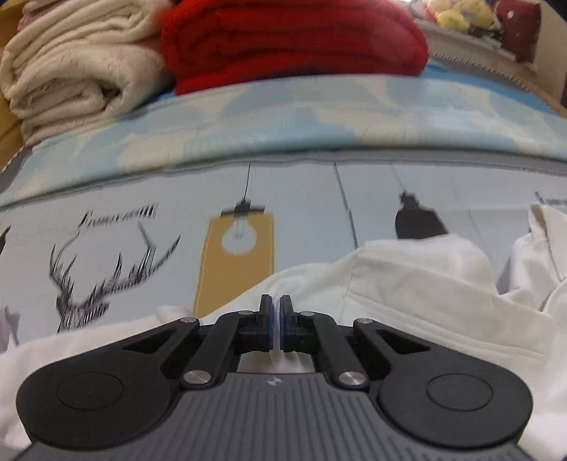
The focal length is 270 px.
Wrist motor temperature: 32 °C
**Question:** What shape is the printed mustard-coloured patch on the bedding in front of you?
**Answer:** Roughly rectangular

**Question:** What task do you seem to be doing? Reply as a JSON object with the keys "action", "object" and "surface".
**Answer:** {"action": "handling or folding", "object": "white cloth item", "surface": "bed"}

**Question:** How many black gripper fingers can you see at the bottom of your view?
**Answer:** Two

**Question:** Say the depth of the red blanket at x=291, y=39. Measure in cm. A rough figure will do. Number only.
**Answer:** 44

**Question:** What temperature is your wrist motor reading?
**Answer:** 32 °C

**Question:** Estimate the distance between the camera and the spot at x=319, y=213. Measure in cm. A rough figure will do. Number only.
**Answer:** 24

